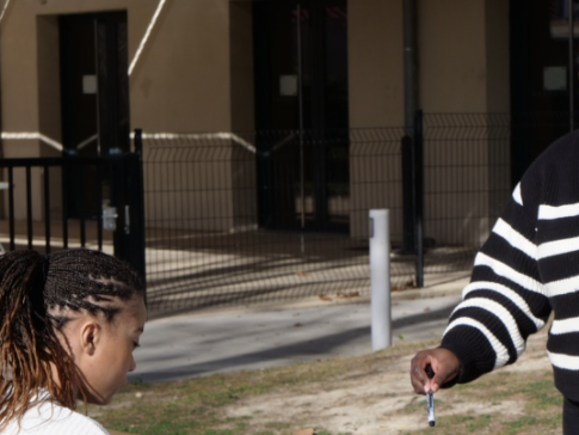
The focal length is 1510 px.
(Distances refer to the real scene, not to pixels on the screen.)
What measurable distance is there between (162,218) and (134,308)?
16067mm

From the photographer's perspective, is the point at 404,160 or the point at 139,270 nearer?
the point at 139,270

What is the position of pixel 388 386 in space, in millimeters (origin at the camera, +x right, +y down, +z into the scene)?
(555, 946, 8447)

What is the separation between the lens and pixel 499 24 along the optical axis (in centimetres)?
1584

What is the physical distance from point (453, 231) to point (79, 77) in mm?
6814

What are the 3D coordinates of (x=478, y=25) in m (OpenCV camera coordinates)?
(1.98, -2.01, 15.82)

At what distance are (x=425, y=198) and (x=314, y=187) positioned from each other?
1.67 metres

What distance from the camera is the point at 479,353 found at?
142 inches

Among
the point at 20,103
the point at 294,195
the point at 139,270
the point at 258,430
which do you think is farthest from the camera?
the point at 20,103

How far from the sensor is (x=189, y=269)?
14.9 metres

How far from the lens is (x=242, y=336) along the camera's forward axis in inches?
423

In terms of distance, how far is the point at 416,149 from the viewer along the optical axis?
12.9 m

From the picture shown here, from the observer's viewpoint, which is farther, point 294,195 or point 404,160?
point 294,195

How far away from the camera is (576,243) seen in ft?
11.1

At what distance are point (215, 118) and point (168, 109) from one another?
37.0 inches

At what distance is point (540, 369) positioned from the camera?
8822 millimetres

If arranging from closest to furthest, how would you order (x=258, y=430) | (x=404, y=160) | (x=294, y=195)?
1. (x=258, y=430)
2. (x=404, y=160)
3. (x=294, y=195)

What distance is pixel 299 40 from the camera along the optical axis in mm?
17972

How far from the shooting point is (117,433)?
4.37m

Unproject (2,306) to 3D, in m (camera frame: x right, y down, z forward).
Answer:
(-0.50, 0.16, 2.69)

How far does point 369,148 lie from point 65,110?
221 inches

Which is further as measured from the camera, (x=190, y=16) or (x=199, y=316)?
(x=190, y=16)

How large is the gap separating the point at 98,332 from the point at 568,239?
1.20 meters
